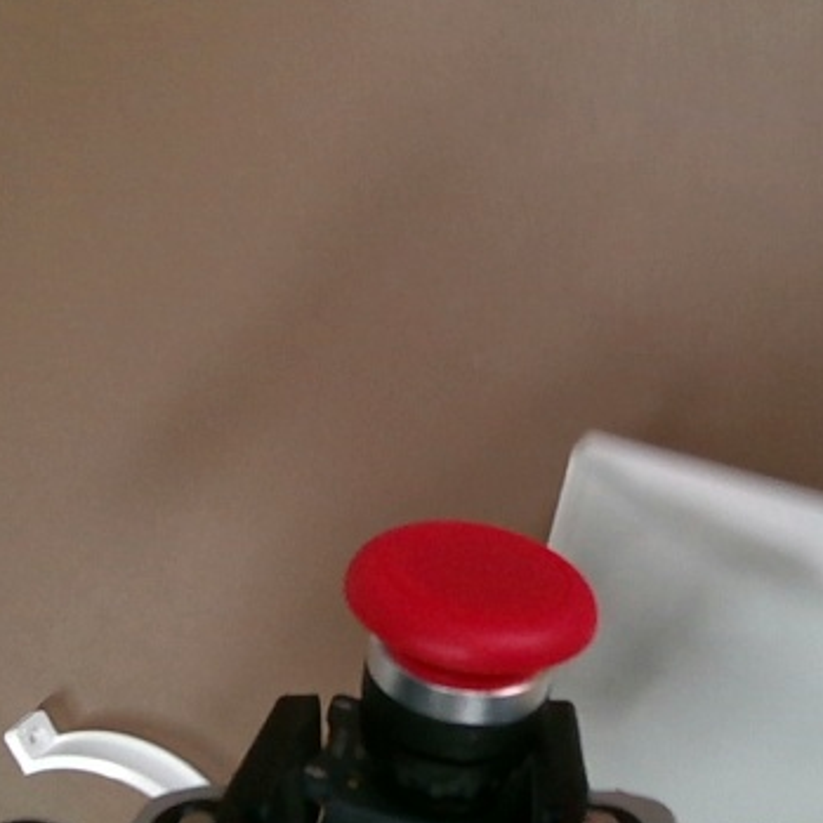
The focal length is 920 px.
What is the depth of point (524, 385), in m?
0.404
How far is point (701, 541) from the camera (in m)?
0.258
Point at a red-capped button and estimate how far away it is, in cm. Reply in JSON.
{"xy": [475, 607], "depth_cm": 13.4}
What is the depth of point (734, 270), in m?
0.374
